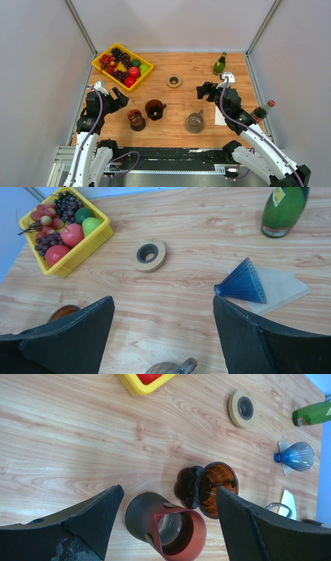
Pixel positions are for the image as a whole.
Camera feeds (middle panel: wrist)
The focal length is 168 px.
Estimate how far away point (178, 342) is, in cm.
35.2
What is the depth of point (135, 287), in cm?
43.9
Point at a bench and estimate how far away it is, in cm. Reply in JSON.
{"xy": [176, 221], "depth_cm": 49.9}
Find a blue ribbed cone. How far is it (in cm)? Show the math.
Location: (242, 282)
Edges: (229, 273), (255, 302)
Apparent size = sqrt((255 - 229)**2 + (302 - 273)**2) = 39 px
Physical size ~ 7.6 cm
Distance from the camera = focal length * physical size / apparent size = 168 * 7.6 / 39 = 32.7 cm
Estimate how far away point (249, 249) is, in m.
0.396
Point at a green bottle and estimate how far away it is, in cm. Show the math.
Location: (283, 208)
Edges: (266, 203), (300, 216)
Apparent size = sqrt((300 - 266)**2 + (216 - 203)**2) = 36 px
Physical size ~ 6.8 cm
Distance from the camera = focal length * physical size / apparent size = 168 * 6.8 / 36 = 31.7 cm
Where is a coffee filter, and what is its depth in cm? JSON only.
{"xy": [279, 289], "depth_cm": 33.6}
